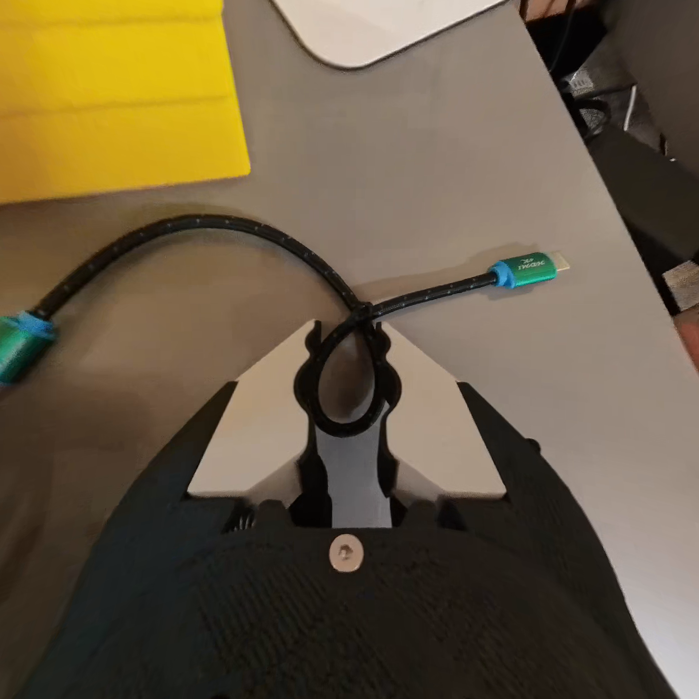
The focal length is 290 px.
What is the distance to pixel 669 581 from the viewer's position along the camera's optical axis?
0.164m

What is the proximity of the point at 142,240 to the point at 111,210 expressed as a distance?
0.091ft

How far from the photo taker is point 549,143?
0.609 ft

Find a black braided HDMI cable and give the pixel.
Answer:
(226,226)

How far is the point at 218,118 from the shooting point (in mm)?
119

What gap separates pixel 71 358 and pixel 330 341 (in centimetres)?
12.4

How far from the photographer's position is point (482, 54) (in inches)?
7.38

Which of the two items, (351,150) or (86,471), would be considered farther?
(351,150)

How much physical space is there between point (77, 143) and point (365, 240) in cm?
12.9

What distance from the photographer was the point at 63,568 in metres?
0.131

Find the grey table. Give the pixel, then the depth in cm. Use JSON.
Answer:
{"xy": [416, 170], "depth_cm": 17.4}

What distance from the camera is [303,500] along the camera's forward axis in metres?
0.146

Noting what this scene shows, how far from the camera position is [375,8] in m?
0.178

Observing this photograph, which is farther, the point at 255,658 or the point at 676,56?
the point at 676,56

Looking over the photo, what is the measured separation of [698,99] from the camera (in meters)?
0.205

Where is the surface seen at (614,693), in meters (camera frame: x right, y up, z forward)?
(0.033, -0.043, 0.037)

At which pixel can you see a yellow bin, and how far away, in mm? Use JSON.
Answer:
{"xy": [113, 94], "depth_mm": 101}

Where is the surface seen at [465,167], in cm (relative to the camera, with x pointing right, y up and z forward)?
(7.0, 11.0, 17.7)

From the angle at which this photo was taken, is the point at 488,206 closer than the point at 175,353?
No

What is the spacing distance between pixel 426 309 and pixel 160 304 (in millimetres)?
140
